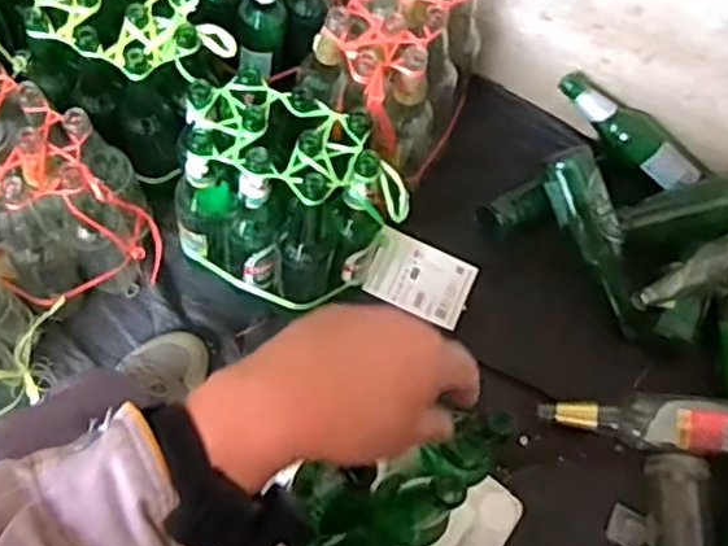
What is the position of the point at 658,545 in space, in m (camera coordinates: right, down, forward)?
(0.342, 0.322, 0.957)

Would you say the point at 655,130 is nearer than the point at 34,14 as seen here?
No

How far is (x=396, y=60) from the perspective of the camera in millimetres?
899

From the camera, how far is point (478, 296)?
3.528 ft

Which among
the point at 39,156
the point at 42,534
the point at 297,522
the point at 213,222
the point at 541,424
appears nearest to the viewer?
the point at 42,534

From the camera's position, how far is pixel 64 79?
0.918 metres

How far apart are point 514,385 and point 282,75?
53.1cm

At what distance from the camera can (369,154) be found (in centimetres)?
81.5

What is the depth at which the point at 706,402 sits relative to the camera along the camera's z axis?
981 millimetres

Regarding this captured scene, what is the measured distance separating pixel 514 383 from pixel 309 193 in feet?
1.391

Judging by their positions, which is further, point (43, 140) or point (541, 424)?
point (541, 424)

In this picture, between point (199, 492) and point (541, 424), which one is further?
point (541, 424)

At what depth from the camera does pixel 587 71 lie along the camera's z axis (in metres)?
1.086

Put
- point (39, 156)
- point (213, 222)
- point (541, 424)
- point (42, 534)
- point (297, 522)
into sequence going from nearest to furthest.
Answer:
point (42, 534) < point (297, 522) < point (39, 156) < point (213, 222) < point (541, 424)

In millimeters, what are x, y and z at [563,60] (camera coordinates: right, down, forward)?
(268, -292, 1087)

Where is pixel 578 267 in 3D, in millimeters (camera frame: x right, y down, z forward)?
(278, -7, 1055)

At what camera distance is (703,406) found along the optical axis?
97.8 cm

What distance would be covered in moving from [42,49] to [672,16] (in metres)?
0.772

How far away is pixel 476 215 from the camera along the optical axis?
1067mm

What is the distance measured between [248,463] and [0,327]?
0.605 m

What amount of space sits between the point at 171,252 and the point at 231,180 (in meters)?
0.180

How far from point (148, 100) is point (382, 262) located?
38.1cm

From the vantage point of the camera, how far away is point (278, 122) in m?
0.939
